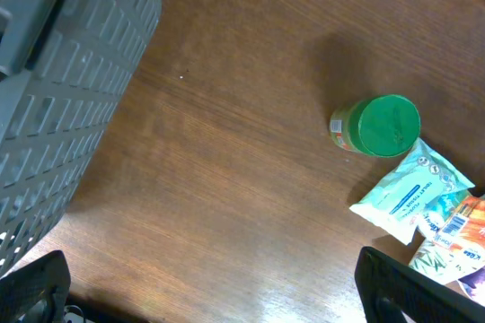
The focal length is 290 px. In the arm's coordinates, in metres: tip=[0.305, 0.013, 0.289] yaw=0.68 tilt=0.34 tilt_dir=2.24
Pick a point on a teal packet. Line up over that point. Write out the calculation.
Teal packet: pixel (426, 178)
Going straight down, the gripper lands at: (213, 162)
Error right in the picture: about 0.256 m
Error up in the picture: about -0.011 m
Picture right, in the arm's axes = (cos(yaw), sin(yaw)) = (cos(0.68), sin(0.68)) = (0.778, 0.629)
Picture up, in the arm's axes = (-sin(yaw), cos(yaw)) = (-0.629, 0.778)
Move = error right * picture right + error up * picture up = 0.256 * (0.778, 0.629) + (-0.011) * (-0.629, 0.778) = (0.206, 0.152) m
New position = tip + move = (0.305, 0.013) + (0.206, 0.152) = (0.511, 0.165) m
Distance to move = sqrt(0.206^2 + 0.152^2) = 0.256 m
Lined up before moving (within 0.02 m)? 0.256 >= 0.02, so no
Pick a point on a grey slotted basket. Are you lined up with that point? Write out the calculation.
Grey slotted basket: pixel (40, 115)
Going straight down, the gripper lands at: (213, 162)
Error right in the picture: about -0.104 m
Error up in the picture: about 0.052 m
Picture right, in the arm's axes = (cos(yaw), sin(yaw)) = (cos(0.68), sin(0.68)) = (0.778, 0.629)
Picture up, in the arm's axes = (-sin(yaw), cos(yaw)) = (-0.629, 0.778)
Move = error right * picture right + error up * picture up = -0.104 * (0.778, 0.629) + 0.052 * (-0.629, 0.778) = (-0.114, -0.025) m
New position = tip + move = (0.305, 0.013) + (-0.114, -0.025) = (0.191, -0.012) m
Distance to move = sqrt((-0.114)^2 + (-0.025)^2) = 0.117 m
Lined up (within 0.02 m)? 0.117 >= 0.02, so no
